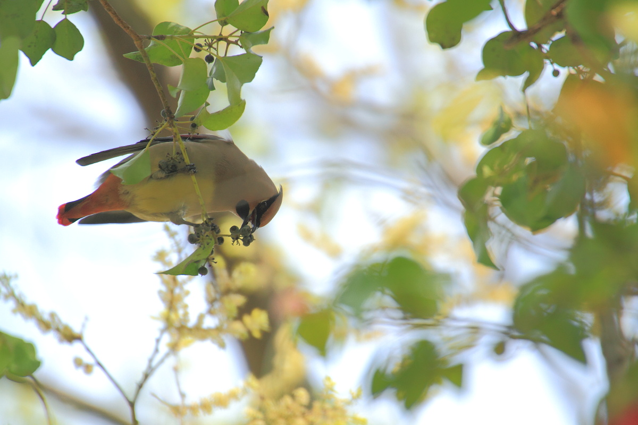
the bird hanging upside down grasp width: 2.3 inches
